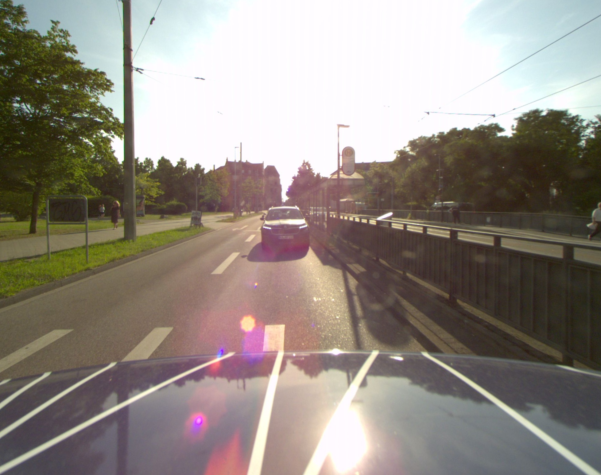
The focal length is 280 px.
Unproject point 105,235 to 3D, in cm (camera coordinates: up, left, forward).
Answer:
(9, 994, 1358)

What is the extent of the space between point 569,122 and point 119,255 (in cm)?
3593

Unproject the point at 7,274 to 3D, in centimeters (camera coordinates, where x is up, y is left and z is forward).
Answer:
(-85, 666, 600)

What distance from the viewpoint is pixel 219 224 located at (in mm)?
24684

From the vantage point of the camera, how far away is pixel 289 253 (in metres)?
9.77

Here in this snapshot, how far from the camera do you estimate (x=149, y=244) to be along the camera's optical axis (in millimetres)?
11202

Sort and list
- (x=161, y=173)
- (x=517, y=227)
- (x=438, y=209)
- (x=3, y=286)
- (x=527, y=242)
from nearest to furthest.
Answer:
(x=3, y=286), (x=527, y=242), (x=517, y=227), (x=438, y=209), (x=161, y=173)

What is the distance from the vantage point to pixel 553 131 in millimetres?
29444

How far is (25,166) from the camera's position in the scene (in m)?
10.5

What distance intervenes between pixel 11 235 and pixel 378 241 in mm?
17705

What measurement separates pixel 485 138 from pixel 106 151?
3530 centimetres

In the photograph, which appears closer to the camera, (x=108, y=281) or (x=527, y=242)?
(x=108, y=281)

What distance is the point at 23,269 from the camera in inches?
253

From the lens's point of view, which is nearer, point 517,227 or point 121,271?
point 121,271

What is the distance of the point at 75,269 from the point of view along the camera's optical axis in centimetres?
677

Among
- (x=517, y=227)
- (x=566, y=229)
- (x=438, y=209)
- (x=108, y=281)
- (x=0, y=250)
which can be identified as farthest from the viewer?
(x=438, y=209)

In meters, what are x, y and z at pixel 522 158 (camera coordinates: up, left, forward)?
(8.07, -22.44, 29.39)

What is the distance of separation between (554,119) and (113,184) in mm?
62663

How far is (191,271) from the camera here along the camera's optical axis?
743cm

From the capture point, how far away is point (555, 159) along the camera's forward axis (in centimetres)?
2803

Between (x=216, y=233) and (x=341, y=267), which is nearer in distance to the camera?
(x=341, y=267)

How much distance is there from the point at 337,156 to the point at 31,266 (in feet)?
33.8

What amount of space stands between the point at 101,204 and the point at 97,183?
1784 cm
